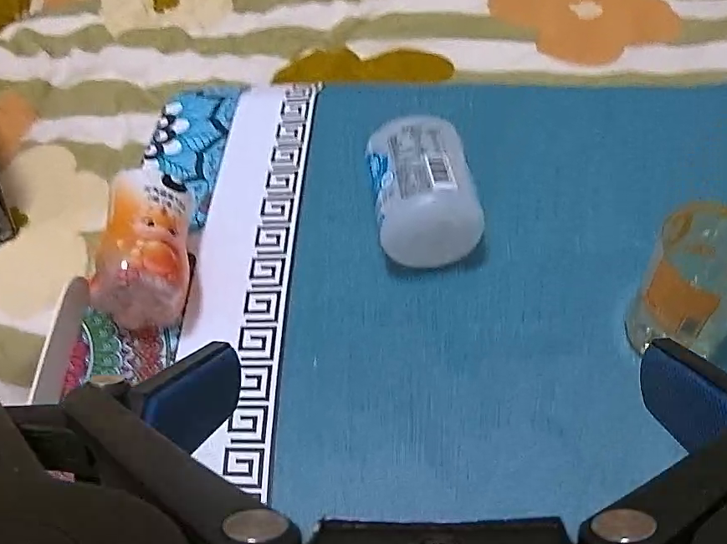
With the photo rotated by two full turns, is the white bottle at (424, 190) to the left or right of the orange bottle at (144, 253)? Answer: right
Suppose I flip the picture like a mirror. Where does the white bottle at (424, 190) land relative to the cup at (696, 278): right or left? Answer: right
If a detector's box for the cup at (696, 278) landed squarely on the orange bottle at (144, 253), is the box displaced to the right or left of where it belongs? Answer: left
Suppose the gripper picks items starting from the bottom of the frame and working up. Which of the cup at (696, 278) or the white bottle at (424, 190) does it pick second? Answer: the white bottle
